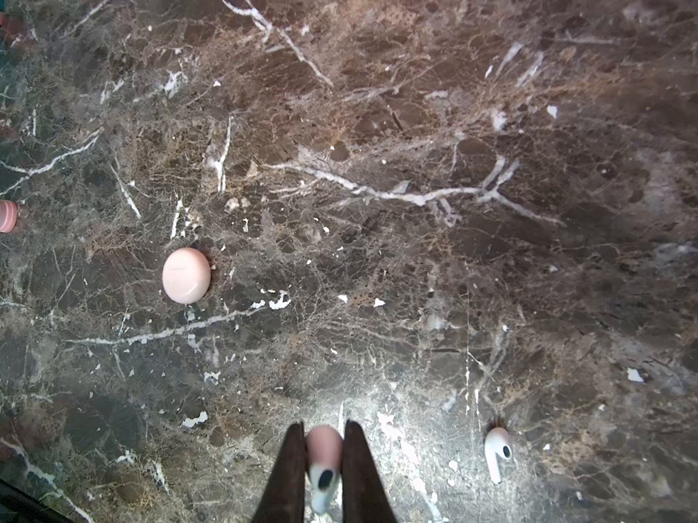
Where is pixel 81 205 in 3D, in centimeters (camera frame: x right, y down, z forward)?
(-33.3, -6.5, 33.4)

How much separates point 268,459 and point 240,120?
0.289 m

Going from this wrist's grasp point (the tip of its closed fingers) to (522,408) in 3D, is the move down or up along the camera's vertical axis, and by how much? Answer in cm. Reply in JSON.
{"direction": "down", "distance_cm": 3.4}

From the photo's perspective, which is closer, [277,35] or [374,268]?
[374,268]

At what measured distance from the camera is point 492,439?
7.44 inches

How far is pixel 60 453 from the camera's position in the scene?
0.303 m

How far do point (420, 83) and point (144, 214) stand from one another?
0.298 meters

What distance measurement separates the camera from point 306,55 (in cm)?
26.5

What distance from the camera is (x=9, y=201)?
14.74 inches

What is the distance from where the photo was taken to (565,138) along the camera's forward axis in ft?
0.670

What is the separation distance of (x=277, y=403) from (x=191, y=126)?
272 millimetres

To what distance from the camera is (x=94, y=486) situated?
28.4 cm

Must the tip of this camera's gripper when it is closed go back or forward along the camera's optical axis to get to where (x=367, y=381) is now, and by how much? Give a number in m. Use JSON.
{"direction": "forward", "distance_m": 0.128}

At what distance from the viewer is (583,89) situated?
20.4cm

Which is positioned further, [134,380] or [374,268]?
[134,380]

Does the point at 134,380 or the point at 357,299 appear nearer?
the point at 357,299

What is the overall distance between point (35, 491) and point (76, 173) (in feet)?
1.210

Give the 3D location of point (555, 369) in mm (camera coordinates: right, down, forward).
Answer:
(126, 62, 192)

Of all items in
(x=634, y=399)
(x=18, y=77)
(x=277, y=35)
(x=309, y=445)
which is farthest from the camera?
(x=18, y=77)

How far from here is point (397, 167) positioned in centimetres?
23.2

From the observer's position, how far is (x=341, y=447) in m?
0.080

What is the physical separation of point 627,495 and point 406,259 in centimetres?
17.4

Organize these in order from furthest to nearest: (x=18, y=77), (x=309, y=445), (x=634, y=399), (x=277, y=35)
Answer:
(x=18, y=77) > (x=277, y=35) > (x=634, y=399) > (x=309, y=445)

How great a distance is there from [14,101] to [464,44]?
621 mm

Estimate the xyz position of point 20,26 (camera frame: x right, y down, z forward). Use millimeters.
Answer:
(-506, -340, 414)

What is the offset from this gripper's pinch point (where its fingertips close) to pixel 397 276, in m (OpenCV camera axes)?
(0.045, -0.042, 0.131)

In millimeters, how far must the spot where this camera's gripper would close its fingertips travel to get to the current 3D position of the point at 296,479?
28
